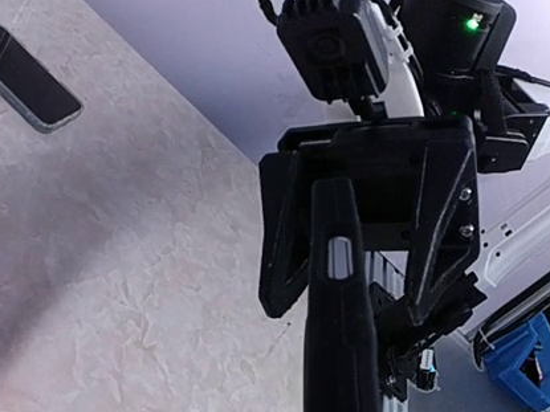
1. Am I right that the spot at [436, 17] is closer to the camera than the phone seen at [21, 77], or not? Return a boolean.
true
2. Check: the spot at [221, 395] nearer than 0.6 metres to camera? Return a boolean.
true
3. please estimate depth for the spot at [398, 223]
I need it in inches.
approximately 9.3 inches
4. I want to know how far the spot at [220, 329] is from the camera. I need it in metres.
approximately 0.402 metres
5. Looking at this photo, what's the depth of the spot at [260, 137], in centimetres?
approximately 74.6 centimetres
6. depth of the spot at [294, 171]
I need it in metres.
approximately 0.219 metres
